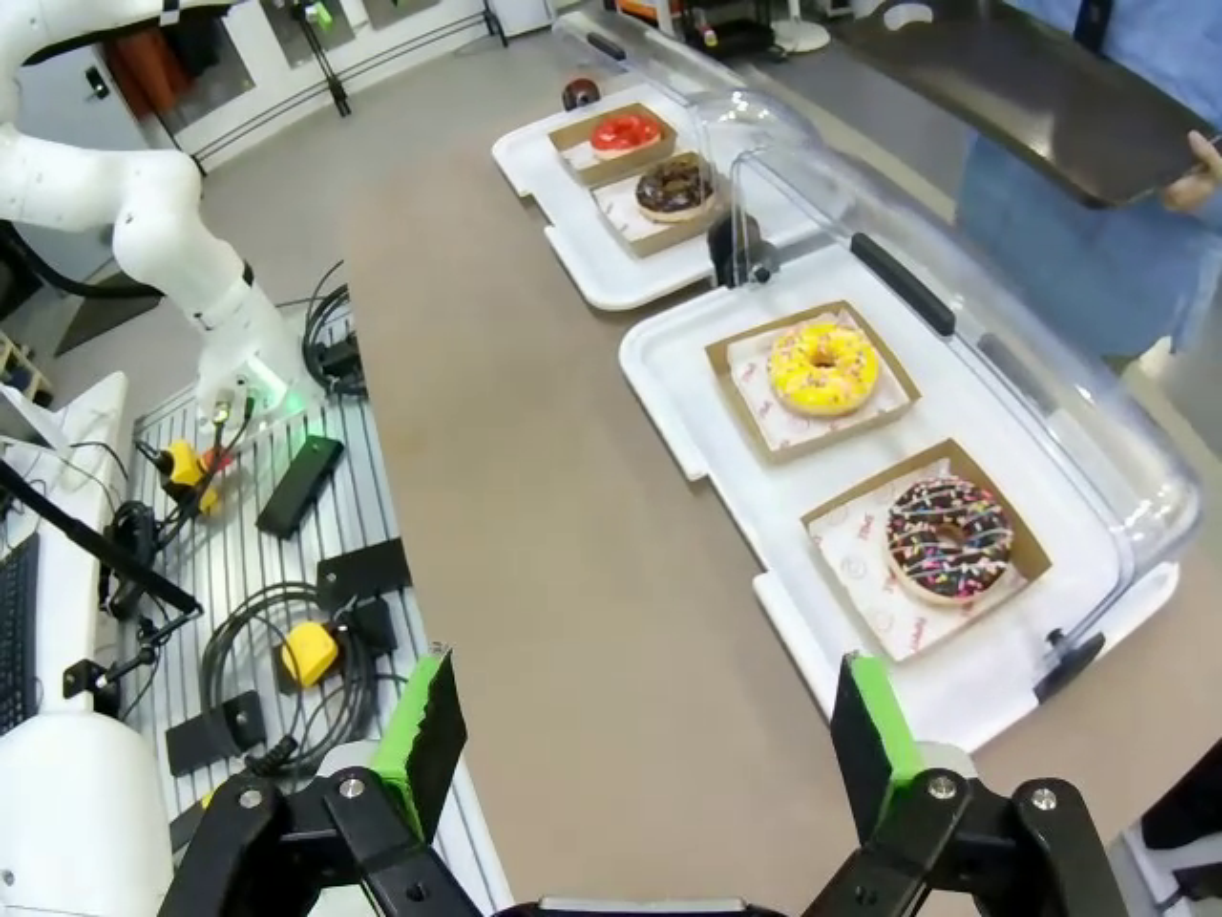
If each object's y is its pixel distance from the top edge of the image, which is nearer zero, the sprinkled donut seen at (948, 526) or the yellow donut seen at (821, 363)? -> the yellow donut
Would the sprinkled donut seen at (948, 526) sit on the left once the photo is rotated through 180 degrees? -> yes
